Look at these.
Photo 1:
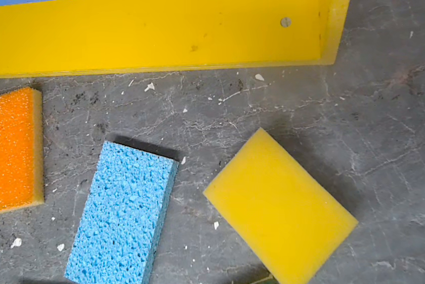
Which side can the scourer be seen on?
Right

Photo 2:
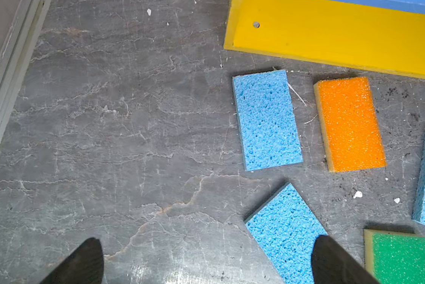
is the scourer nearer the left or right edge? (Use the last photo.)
Right

